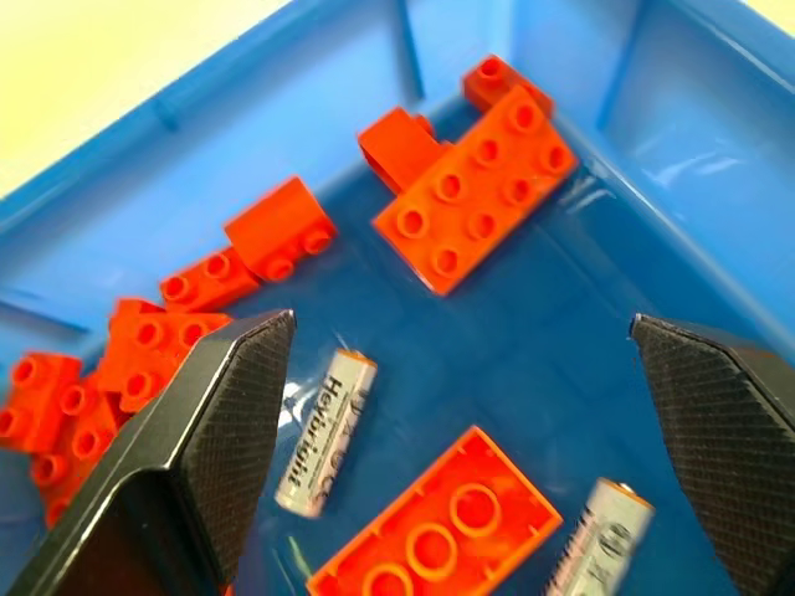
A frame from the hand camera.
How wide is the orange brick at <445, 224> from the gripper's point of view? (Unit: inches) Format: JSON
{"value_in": 1.2}
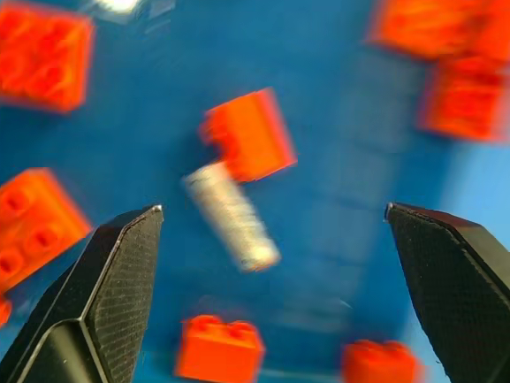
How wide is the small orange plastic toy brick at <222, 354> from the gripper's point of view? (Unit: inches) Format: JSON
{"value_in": 0.9}
